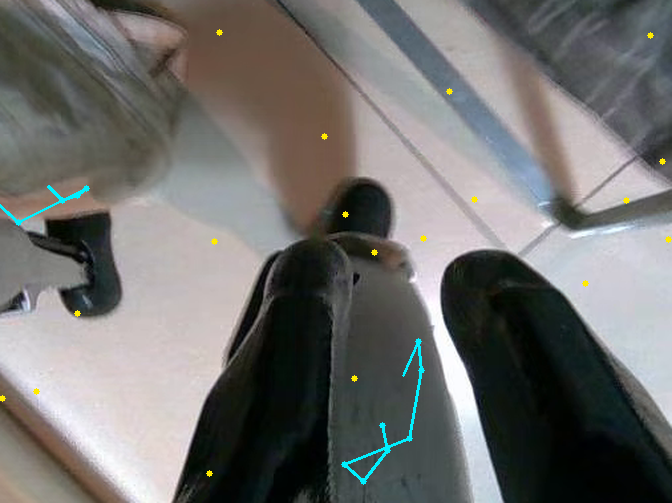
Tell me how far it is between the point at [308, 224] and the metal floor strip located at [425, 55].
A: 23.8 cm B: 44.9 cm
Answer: A
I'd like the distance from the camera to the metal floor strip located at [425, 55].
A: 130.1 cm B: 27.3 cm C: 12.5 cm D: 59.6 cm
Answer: D
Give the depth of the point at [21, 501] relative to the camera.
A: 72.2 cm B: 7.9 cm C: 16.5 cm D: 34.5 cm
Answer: A
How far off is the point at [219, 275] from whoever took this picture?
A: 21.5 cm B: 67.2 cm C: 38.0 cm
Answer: B
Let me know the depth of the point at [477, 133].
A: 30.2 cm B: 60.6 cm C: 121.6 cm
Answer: B
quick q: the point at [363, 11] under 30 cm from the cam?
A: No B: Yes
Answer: A
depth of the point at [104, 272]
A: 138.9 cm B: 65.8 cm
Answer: B
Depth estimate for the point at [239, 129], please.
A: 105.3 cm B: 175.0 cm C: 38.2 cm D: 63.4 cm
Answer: D
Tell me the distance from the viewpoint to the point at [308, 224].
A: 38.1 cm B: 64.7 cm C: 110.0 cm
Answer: B
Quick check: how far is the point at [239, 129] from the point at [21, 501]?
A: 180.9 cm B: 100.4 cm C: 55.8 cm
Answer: C
